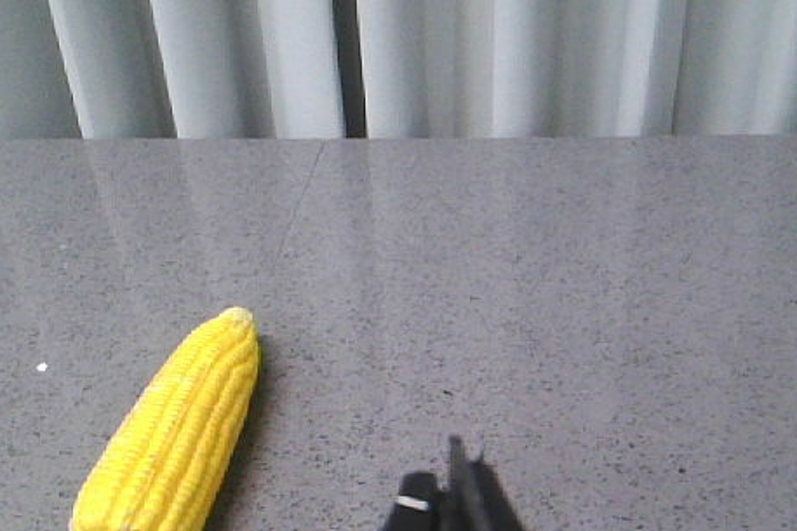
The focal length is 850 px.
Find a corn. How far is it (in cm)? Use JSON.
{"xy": [147, 498], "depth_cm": 34.1}
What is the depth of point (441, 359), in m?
0.488
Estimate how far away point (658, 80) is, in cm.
74.1
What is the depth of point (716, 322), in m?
0.511
